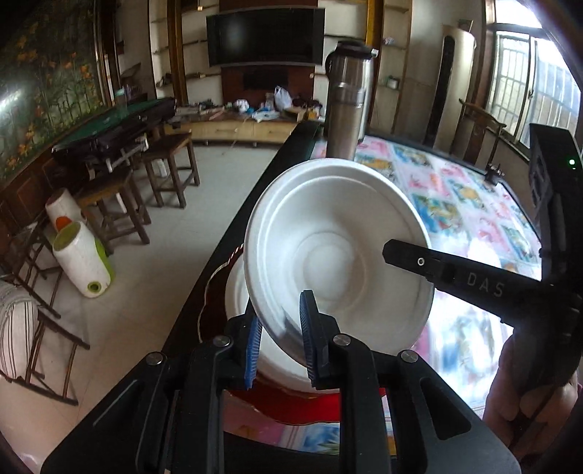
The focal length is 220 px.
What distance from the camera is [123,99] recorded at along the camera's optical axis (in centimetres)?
103.4

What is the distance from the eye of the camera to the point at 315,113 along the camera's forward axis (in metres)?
2.00

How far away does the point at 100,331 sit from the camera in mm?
842

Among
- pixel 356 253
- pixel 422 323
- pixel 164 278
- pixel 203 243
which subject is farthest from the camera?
pixel 203 243

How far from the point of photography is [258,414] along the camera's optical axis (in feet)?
0.52

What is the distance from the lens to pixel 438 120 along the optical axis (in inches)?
59.73

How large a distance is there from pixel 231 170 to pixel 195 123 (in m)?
0.90

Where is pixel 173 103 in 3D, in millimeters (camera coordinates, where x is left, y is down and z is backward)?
(865, -1099, -1431)

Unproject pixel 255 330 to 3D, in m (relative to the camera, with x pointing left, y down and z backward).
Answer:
(0.010, 0.038, -0.088)

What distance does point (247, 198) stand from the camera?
37.7 centimetres

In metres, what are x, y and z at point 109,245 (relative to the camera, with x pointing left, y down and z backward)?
(1.132, 0.041, -1.180)

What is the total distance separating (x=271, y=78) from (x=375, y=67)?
1.13m

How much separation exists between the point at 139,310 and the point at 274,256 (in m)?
1.17

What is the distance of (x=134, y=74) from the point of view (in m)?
2.02

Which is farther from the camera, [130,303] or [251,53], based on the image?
[251,53]

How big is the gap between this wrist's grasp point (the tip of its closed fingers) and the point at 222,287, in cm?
8.9

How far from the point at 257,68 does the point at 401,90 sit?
1553mm

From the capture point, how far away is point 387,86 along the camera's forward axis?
1.70 m

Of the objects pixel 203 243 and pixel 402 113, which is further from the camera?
pixel 402 113

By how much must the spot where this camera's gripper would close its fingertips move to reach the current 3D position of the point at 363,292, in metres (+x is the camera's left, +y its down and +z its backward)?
(-0.061, 0.004, -0.023)

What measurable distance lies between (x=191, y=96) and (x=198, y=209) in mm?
1906

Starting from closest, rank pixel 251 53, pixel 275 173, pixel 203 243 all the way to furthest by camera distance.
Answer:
pixel 275 173 → pixel 203 243 → pixel 251 53

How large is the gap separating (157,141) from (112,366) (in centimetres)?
148.2

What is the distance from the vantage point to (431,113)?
1531 millimetres

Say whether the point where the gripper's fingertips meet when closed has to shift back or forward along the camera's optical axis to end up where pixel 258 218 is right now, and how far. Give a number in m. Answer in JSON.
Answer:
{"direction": "back", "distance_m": 0.021}

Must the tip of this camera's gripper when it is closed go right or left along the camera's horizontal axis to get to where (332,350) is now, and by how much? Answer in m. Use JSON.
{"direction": "right", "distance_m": 0.019}

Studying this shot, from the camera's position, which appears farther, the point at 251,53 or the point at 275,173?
the point at 251,53
